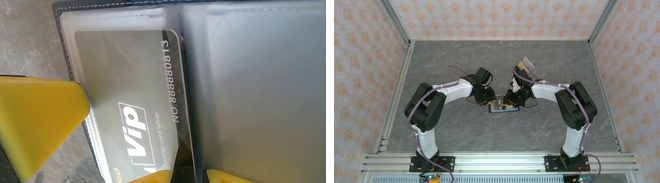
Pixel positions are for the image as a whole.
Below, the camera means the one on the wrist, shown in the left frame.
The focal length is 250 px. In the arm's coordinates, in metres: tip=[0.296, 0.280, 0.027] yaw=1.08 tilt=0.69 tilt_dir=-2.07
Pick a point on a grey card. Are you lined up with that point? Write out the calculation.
Grey card: pixel (131, 102)
Going straight down, the gripper lands at: (189, 180)
Offset right in the image ~ -0.028 m
Offset up in the image ~ 0.025 m
Image right, in the arm's axes = (cos(yaw), sin(yaw)) = (cos(1.08), sin(1.08)) = (0.471, 0.882)
Image up, in the arm's axes = (-sin(yaw), cos(yaw)) = (-0.882, 0.471)
Move = offset right * image right + offset up * image up = -0.028 * (0.471, 0.882) + 0.025 * (-0.882, 0.471) = (-0.035, -0.013) m
Target = tip + move = (0.296, 0.280) + (-0.035, -0.013) = (0.261, 0.267) m
Distance to move = sqrt((-0.035)**2 + (-0.013)**2) = 0.037 m
Lined up (within 0.02 m)? 0.037 >= 0.02, so no
